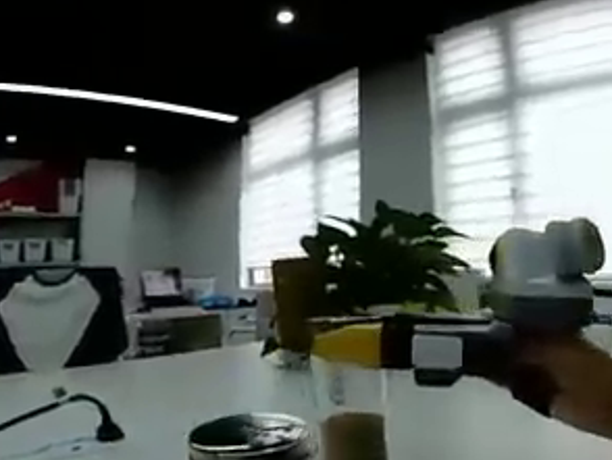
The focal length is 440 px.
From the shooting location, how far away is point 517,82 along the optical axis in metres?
2.355

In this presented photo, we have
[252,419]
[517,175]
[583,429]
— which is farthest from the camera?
[517,175]

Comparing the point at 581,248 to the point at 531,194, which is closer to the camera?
the point at 581,248

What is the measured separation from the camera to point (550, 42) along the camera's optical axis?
2187 mm

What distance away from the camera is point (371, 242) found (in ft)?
3.212

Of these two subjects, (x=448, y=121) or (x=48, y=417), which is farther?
(x=448, y=121)

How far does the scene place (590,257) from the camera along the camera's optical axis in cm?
22.8

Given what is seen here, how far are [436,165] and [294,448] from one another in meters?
2.766

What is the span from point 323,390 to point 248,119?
14.795 feet

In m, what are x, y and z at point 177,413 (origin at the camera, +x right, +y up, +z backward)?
(-0.198, -0.259, -0.588)

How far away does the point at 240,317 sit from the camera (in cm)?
320.6

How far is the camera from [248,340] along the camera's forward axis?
2.529 meters

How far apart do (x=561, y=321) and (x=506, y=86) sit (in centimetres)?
259.9

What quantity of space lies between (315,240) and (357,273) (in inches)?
5.55

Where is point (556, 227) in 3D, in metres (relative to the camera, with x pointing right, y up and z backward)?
(0.156, 0.005, -0.243)

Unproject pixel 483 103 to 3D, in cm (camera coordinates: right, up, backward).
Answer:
(108.0, 83.5, -252.9)

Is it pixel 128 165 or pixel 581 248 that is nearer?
pixel 581 248

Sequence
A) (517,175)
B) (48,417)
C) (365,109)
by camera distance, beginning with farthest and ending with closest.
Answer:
(365,109)
(517,175)
(48,417)

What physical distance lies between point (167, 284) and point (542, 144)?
2809 mm

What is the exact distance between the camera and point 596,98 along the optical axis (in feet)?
6.454

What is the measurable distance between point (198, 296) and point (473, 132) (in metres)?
2.553

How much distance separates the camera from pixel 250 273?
4.337 m

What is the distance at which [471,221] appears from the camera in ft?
8.348
